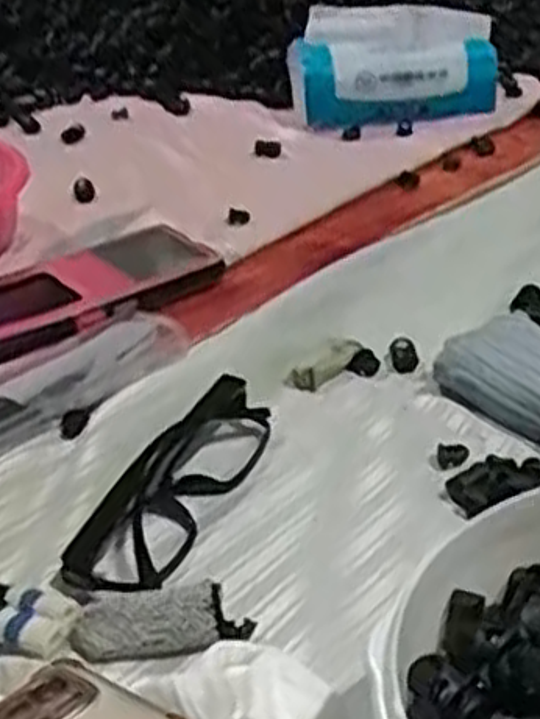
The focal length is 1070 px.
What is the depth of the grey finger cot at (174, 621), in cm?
39.7
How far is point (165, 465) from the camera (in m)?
0.448
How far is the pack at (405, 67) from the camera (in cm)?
85.4
